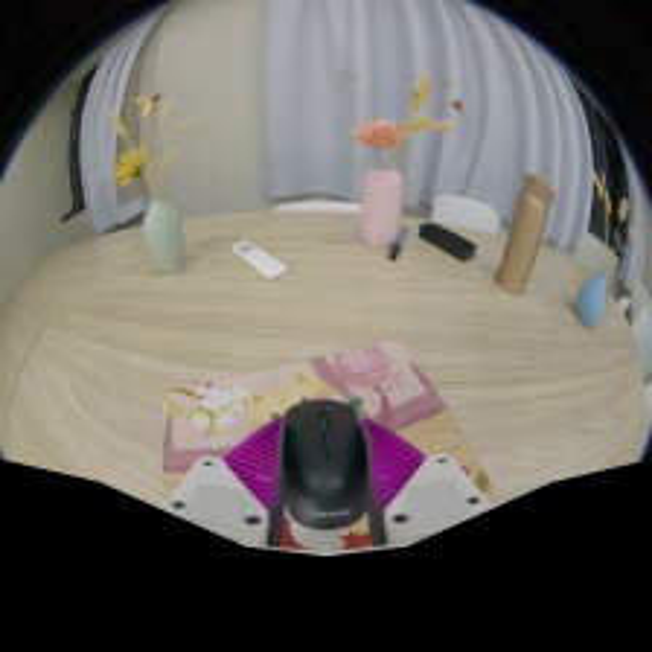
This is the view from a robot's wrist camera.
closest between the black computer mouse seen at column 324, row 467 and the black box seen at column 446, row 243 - the black computer mouse
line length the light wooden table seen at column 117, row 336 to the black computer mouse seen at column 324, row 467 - 34.6 cm
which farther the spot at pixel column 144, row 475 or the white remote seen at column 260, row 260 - the white remote seen at column 260, row 260
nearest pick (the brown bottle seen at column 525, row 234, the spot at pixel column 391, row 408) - the spot at pixel column 391, row 408
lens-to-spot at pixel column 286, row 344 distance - 27.2 cm
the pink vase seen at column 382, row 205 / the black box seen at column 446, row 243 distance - 16.0 cm
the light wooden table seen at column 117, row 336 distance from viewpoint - 27.3 cm
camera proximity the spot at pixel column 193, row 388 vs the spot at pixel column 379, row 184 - the spot at pixel column 193, row 388
